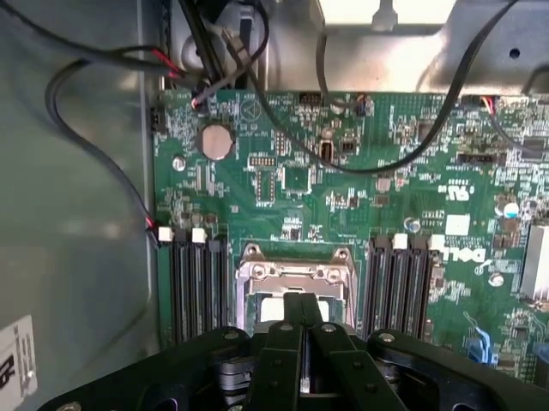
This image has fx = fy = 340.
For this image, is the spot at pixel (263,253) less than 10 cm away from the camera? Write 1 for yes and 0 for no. 0
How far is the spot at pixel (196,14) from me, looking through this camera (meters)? Close to 0.197 m.
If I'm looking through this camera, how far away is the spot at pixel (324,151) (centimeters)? Looks like 19.7 cm.
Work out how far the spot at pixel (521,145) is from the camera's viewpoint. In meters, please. About 0.188 m from the camera.
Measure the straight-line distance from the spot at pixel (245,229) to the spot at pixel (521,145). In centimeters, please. Estimated: 16.6 cm.
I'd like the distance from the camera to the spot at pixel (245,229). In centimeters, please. It's about 21.3 cm away.
